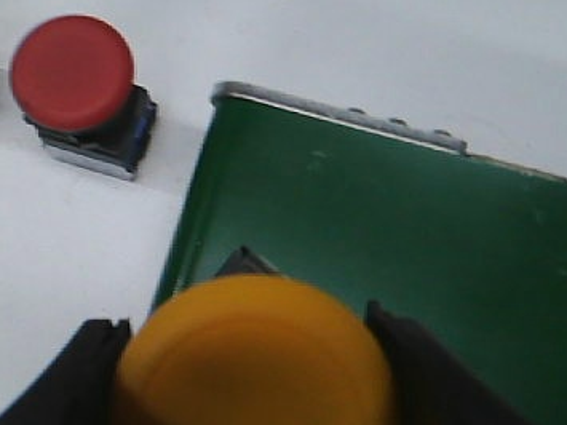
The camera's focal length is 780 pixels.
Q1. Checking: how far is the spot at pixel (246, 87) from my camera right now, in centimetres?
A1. 24.3

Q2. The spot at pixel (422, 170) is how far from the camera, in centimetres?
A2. 24.2

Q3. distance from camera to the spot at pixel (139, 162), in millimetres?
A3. 307

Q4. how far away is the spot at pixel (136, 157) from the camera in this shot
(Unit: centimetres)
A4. 29.1

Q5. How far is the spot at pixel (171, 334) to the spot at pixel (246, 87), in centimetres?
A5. 15.1

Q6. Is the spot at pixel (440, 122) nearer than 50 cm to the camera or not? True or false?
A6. True.

